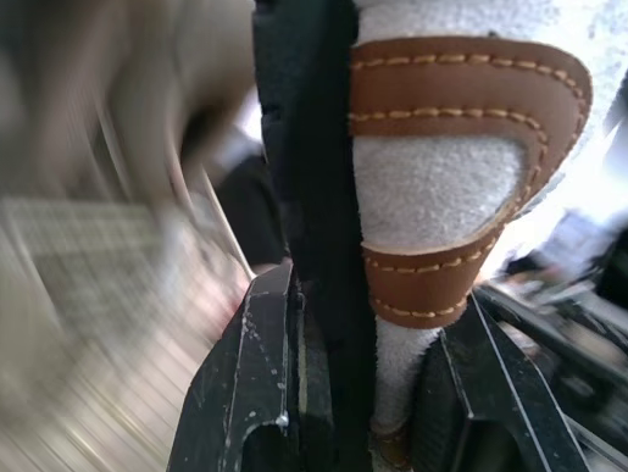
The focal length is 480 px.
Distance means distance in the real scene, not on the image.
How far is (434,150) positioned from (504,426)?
3.4 cm

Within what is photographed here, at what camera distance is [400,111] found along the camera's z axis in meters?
0.052

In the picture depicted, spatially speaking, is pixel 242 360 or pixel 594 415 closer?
pixel 242 360

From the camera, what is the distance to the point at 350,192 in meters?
0.058

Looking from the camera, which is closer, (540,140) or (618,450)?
(540,140)

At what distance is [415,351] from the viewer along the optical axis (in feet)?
0.216

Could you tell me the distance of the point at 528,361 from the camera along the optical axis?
0.215 ft

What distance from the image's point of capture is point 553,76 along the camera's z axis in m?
0.053

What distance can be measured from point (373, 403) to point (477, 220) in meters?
0.034

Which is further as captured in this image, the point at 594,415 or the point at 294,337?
the point at 594,415

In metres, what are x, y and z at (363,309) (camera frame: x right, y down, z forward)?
(0.007, 0.010, 0.064)

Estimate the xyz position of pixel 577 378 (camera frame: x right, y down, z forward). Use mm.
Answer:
(98, 53, 177)

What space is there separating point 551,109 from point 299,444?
5.0 cm

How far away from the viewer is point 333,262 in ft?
0.201

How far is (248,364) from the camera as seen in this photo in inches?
2.45

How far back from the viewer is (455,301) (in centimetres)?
6.2

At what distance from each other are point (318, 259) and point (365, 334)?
14 mm

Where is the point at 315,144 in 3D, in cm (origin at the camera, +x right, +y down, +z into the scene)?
(0.0, -1.1, 5.6)

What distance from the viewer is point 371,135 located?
0.054 meters
